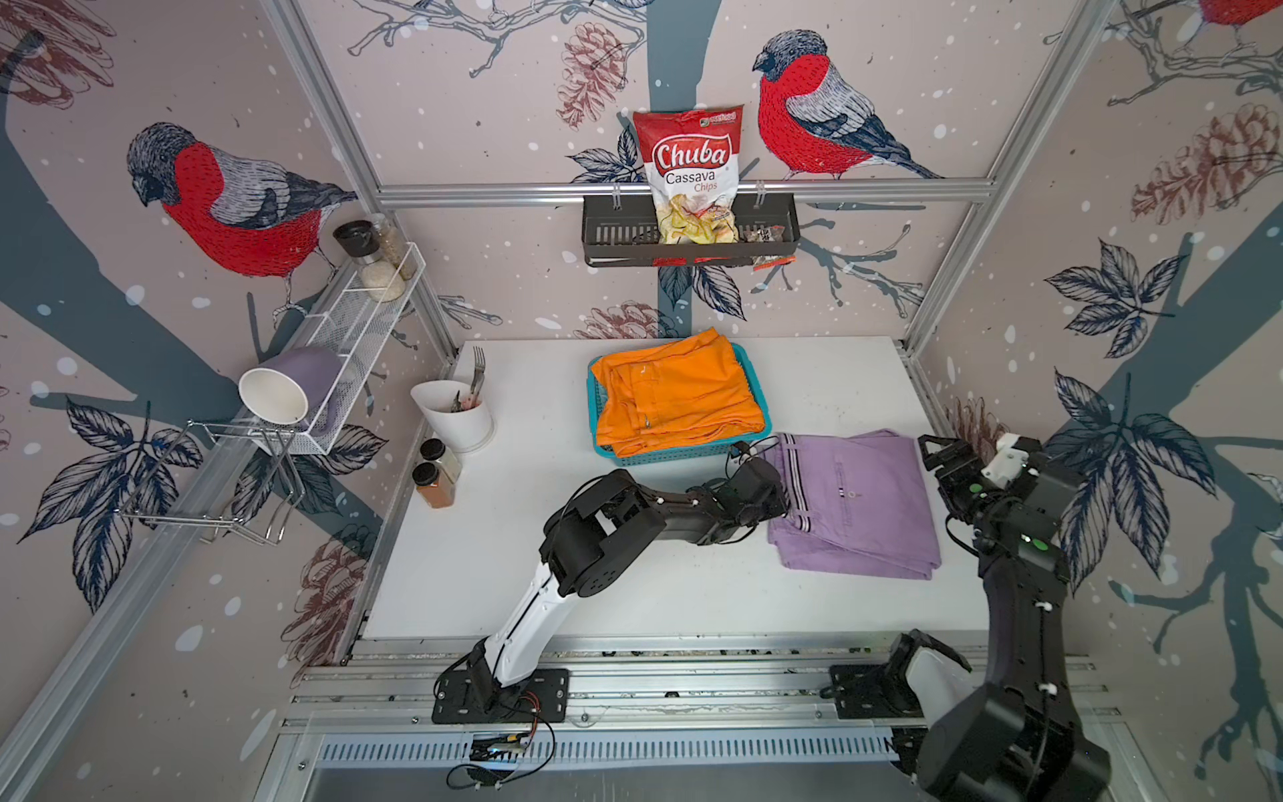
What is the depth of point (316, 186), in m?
0.816
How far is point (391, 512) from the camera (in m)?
1.006
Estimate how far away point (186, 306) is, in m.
0.610
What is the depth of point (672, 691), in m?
0.761
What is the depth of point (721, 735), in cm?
72.0
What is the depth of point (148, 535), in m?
0.540
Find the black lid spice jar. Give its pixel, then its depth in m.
(359, 238), 0.795 m
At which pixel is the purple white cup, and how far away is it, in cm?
(287, 387), 61.8 cm
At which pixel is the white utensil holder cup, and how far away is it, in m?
(470, 430), 0.990 m
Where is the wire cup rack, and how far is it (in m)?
(222, 480), 0.595 m
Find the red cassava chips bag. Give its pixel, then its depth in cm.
(690, 156), 81.5 cm
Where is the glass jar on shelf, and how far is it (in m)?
(392, 245), 0.866 m
